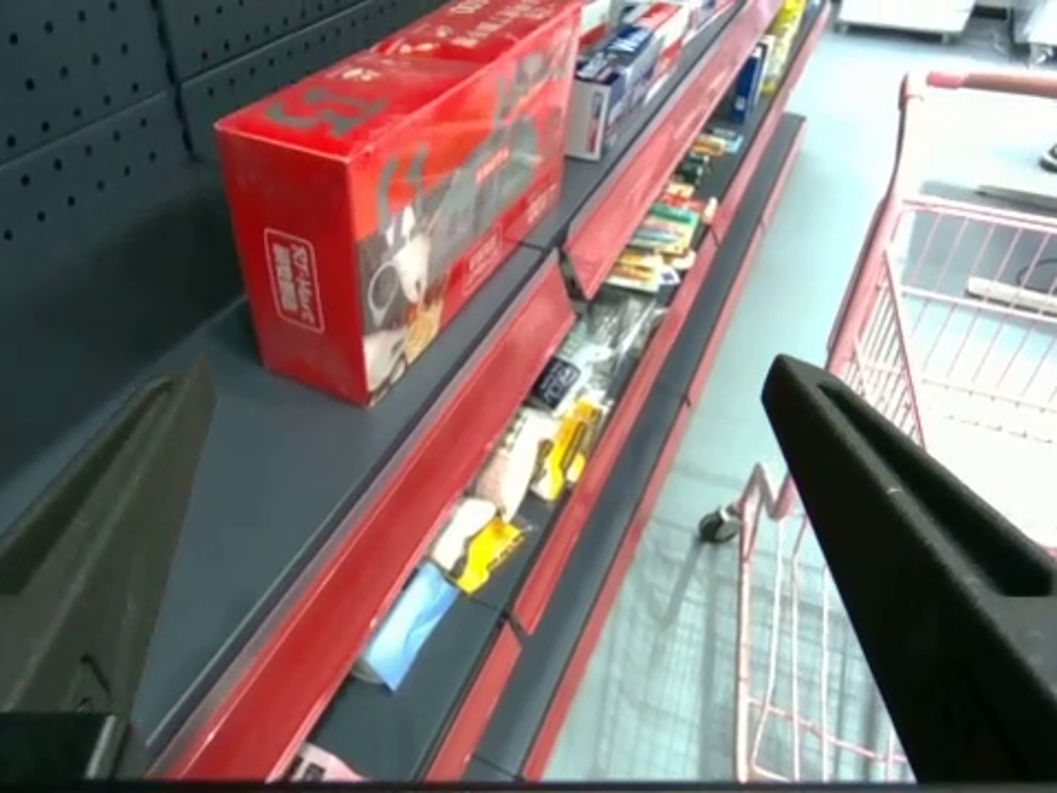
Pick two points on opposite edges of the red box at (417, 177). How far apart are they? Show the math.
Physical span ≈ 13.3 cm
Opposite edges: (356, 56), (475, 292)
Apparent span = √((475 - 356)² + (292 - 56)²) = 264 px
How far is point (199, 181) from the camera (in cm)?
55.9
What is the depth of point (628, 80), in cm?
54.0
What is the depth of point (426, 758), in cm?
64.5
